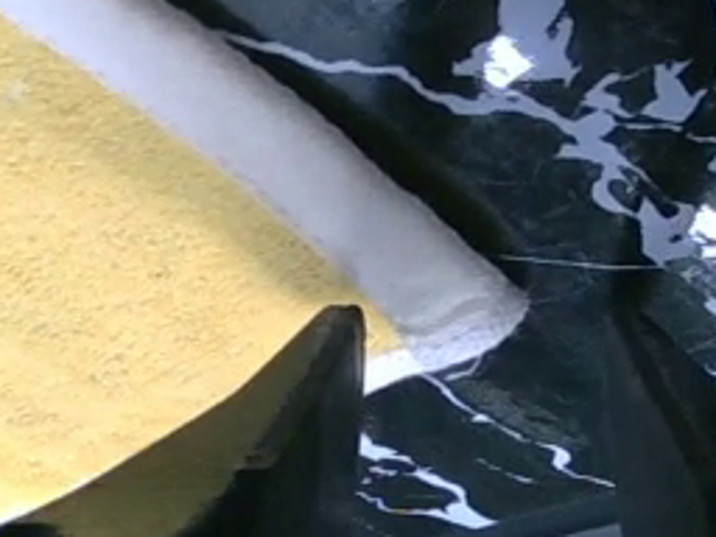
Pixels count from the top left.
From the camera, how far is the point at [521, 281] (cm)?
15.0 centimeters
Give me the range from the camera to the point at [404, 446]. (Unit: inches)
7.9 inches
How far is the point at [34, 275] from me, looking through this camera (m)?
0.176 meters
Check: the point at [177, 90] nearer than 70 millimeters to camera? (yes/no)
no
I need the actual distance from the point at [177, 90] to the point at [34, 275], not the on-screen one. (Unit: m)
0.058 meters
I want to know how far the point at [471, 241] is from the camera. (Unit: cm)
14.4 centimeters
